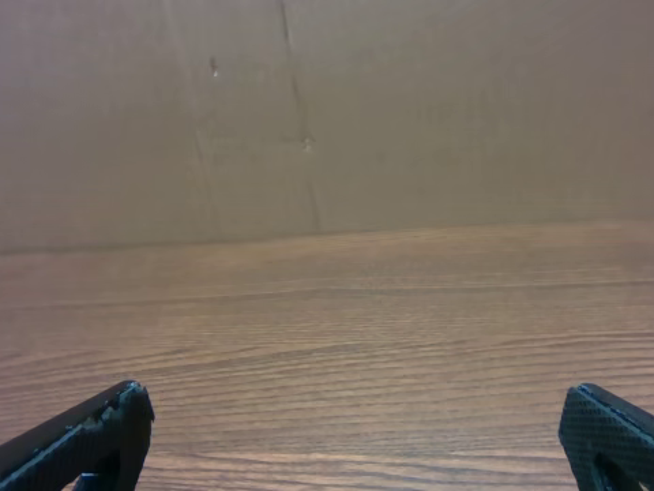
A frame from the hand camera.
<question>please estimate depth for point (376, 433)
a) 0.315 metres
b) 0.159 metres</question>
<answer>a)</answer>
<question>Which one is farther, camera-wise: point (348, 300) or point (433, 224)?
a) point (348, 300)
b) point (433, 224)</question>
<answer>b)</answer>
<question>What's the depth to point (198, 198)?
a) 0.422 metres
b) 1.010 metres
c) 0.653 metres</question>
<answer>c)</answer>
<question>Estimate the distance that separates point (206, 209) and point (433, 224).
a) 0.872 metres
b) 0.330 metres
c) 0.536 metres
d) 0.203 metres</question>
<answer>b)</answer>
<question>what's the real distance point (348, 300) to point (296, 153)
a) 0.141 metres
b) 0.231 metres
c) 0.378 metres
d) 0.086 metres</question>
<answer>b)</answer>
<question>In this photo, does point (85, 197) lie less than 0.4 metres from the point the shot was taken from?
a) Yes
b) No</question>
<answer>b)</answer>
